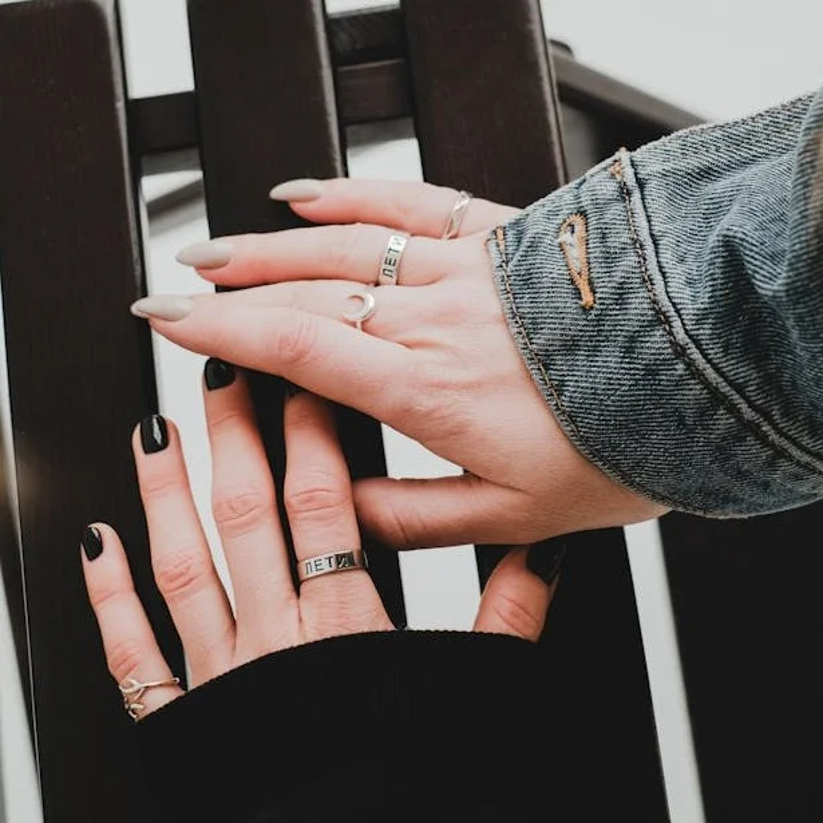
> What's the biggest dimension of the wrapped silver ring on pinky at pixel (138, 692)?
0.017 m.
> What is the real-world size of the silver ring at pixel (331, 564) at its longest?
0.019 m.
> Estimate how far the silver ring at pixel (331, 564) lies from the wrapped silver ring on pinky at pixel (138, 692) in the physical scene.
0.065 m.
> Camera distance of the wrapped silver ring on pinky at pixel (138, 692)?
0.399 m.
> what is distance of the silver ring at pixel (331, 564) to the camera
0.398 m.
